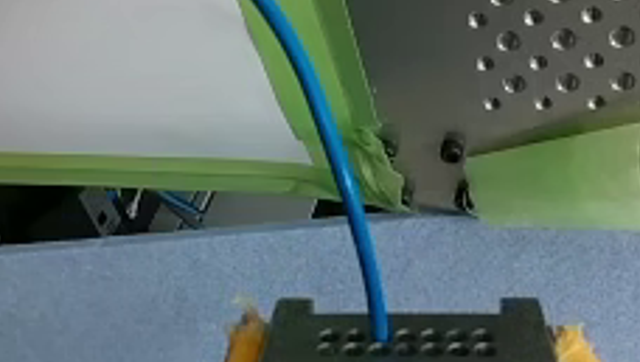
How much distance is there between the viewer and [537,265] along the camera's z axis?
0.405 m

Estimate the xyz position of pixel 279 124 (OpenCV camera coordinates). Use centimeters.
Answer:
(-1.8, -2.5, 38.7)

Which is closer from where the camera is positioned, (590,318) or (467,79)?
(467,79)

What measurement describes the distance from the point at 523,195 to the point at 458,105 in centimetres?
4.9

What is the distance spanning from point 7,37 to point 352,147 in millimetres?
164

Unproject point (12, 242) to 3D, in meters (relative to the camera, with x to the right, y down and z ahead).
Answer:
(-0.304, 0.062, 0.868)

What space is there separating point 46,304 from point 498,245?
0.244 meters

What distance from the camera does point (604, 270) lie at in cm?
40.0

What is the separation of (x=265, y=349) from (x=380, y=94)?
242mm

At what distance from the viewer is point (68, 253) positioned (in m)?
0.440

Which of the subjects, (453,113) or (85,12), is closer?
(453,113)

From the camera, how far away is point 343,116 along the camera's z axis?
36.8 cm

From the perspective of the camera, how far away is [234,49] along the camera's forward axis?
0.356m

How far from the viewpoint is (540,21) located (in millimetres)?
302

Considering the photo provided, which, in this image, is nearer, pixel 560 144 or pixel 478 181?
pixel 560 144

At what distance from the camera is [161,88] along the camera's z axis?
15.43 inches

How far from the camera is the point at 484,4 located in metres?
0.302
